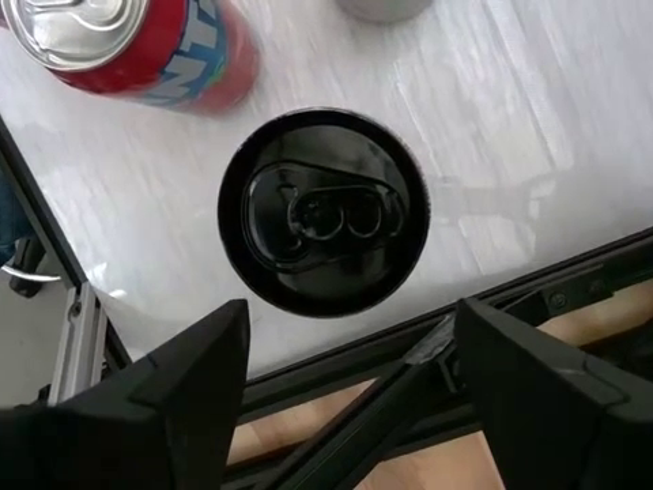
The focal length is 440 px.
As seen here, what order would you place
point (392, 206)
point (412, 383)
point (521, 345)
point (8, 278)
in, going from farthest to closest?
point (8, 278), point (412, 383), point (392, 206), point (521, 345)

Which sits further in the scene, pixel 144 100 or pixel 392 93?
pixel 392 93

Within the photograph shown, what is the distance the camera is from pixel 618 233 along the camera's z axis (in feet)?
0.829

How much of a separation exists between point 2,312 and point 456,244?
1.442 meters

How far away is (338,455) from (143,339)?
180 mm

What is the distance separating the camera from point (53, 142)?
282mm

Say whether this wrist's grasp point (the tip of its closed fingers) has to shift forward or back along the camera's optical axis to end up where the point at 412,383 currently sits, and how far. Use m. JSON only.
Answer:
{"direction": "forward", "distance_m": 0.100}

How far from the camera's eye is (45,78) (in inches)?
10.81

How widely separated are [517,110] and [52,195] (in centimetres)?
29.2

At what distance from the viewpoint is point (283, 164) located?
0.109m

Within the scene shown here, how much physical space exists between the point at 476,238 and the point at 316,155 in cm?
18.0

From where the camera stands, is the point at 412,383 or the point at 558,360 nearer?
the point at 558,360

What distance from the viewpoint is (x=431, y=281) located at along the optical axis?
0.890ft

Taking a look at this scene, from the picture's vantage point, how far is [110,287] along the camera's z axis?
0.972 feet

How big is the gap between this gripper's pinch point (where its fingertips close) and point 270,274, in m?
0.026

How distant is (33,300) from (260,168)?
1.407 m

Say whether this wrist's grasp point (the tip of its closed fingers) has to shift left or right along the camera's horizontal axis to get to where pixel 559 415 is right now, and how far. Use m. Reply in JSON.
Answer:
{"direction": "right", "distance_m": 0.031}

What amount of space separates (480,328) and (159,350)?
6.9cm

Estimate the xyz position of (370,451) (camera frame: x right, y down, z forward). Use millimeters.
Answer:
(18, 86, 186)

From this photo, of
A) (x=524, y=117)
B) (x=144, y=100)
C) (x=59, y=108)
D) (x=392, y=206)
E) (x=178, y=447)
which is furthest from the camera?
(x=59, y=108)

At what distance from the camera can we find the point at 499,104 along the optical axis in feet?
0.812

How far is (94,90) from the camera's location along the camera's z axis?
0.160 metres

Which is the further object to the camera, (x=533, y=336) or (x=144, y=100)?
(x=144, y=100)

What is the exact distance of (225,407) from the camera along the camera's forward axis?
0.266ft

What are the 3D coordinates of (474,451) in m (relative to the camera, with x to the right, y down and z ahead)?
(0.093, 0.130, 0.280)

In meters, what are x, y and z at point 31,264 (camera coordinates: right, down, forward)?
(-0.801, 0.053, 1.186)

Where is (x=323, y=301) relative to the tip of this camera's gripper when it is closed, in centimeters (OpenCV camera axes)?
(-0.9, -0.4, 0.8)
